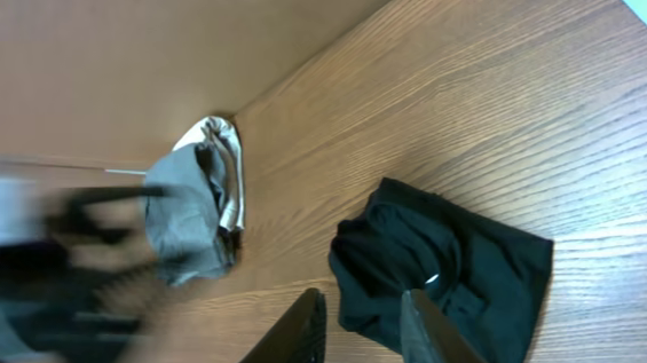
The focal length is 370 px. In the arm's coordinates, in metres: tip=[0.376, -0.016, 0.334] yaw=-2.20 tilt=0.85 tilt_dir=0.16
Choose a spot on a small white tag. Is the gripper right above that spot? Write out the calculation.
Small white tag: pixel (434, 277)
Where the gripper would land: (587, 244)
Gap right in the picture ≈ -0.149 m
Gap up in the picture ≈ -0.042 m
Picture right, in the arm's axes = (cos(yaw), sin(yaw)) = (cos(-2.20), sin(-2.20)) = (-0.589, -0.808)
Picture up, in the arm's axes = (-sin(yaw), cos(yaw)) = (0.808, -0.589)
Move = gap right × picture right + gap up × picture up = -0.149 × (-0.589, -0.808) + (-0.042) × (0.808, -0.589) = (0.054, 0.145) m
Goal = tip + move = (0.376, -0.016) + (0.054, 0.145) = (0.430, 0.129) m
Distance to move = √(0.054² + 0.145²) = 0.155 m
Lined up (within 0.02 m)? 0.155 ≥ 0.02, so no
